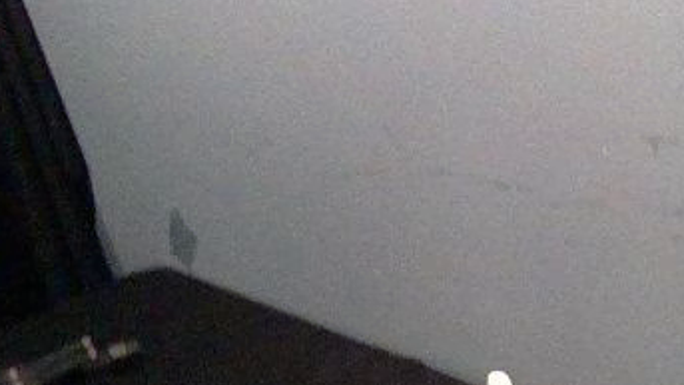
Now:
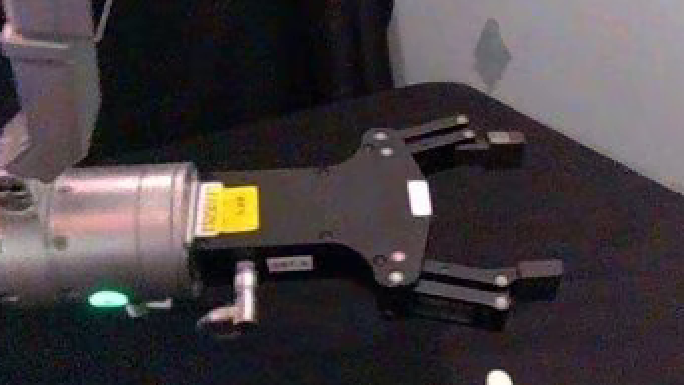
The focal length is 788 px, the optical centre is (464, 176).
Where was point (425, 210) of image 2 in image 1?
out of view
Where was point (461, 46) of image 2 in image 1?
[158, 235]
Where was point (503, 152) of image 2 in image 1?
[123, 362]
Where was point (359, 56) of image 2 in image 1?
[69, 258]
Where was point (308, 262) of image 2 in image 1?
out of view
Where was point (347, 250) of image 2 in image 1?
out of view
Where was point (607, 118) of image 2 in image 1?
[279, 281]
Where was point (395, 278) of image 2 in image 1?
out of view
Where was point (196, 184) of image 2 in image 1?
out of view
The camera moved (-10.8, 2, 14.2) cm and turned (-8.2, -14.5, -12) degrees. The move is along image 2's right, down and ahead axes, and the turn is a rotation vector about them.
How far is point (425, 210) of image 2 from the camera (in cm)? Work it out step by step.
Same point in image 1: out of view, so can't triangulate
Depth ~ 32.8 cm
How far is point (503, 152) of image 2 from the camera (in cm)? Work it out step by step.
Same point in image 1: (123, 362)
Lens distortion: small
Corrected for the turn = (123, 362) rotated by (8.2, 14.5, 12) degrees = (327, 189)
Parallax in x = 327 - 503 = -176 px
Pixels from centre = 327 - 464 = -137 px
Depth = (focal length * move right - pixels from centre * move ahead) / parallax = (788 * (-10.8) - (-137) * 14.2) / (-176) = (-8510.4 - (-1945.4)) / (-176) = -6565 / (-176) = 37.3 cm
